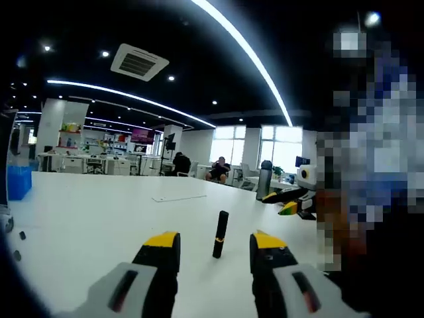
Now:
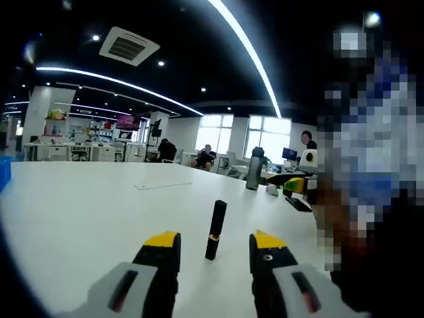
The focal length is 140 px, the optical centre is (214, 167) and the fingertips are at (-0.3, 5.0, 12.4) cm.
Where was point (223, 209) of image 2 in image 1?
[226, 218]
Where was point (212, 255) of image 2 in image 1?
[218, 255]
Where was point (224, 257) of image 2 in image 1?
[229, 258]
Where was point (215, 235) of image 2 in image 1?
[220, 238]
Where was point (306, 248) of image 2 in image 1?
[313, 253]
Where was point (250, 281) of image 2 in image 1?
[250, 281]
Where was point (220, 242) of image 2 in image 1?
[225, 244]
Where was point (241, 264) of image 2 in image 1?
[244, 264]
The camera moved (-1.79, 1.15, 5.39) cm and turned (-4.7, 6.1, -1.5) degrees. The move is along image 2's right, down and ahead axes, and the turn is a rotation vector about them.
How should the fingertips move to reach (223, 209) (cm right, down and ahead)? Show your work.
Same point in image 1: (226, 218)
Lens distortion: small
With the camera's turn undone = (226, 218) rotated by (4.7, -6.1, 1.5) degrees = (210, 205)
Parallax in x = 210 - 223 = -13 px
Pixels from centre = 210 - 214 = -4 px
Depth = (focal length * move right - pixels from centre * move ahead) / parallax = (140 * (-1.79) - (-4) * 5.39) / (-13) = (-250.6 - (-21.56)) / (-13) = -229.04 / (-13) = 17.6 cm
Right of the camera ~ 1.2 cm
Down from the camera ~ 5.5 cm
From the fingertips = (right, down, depth) - fingertips = (1.2, 5.5, 17.6) - (-0.3, 5.0, 12.4) = (1.5, 0.5, 5.2) cm
Between the fingers? no
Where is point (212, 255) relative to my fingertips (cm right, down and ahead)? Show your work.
Same point in image 1: (218, 255)
Lens distortion: too large to triangulate
Depth ~ 19.0 cm
Right of the camera ~ -0.2 cm
Down from the camera ~ 13.9 cm
From the fingertips = (right, down, depth) - fingertips = (-0.2, 13.9, 19.0) - (-0.3, 5.0, 12.4) = (0.1, 8.9, 6.6) cm
Between the fingers? no
